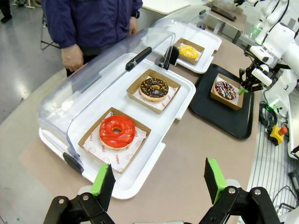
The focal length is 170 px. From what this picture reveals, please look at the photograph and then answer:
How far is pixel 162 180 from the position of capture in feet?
1.312

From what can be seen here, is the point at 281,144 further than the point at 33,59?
No

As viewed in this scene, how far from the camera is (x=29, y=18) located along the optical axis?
2307 mm

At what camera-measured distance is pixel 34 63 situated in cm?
164.6

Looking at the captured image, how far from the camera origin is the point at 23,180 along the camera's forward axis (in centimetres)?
100.2

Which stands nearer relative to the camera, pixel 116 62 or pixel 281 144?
pixel 116 62

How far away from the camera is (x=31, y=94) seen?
1436mm

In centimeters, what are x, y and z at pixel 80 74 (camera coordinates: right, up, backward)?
(-14.3, 8.2, -32.5)

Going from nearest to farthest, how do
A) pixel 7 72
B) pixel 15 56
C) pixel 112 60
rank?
1. pixel 112 60
2. pixel 7 72
3. pixel 15 56

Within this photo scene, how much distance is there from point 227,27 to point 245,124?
265.9 centimetres

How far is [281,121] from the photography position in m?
0.817

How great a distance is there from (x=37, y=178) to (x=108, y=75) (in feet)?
1.015

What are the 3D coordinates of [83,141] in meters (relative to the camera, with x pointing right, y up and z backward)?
(-0.166, -0.068, -0.397)

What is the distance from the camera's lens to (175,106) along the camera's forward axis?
538mm

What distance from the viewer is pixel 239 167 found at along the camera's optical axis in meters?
0.457

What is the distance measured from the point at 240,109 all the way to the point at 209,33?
1.858ft

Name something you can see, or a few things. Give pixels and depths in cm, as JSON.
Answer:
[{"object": "red donut", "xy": [117, 132], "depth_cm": 42.8}, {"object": "bench", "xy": [196, 154], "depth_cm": 45.8}]

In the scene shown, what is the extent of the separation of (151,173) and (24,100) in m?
1.623
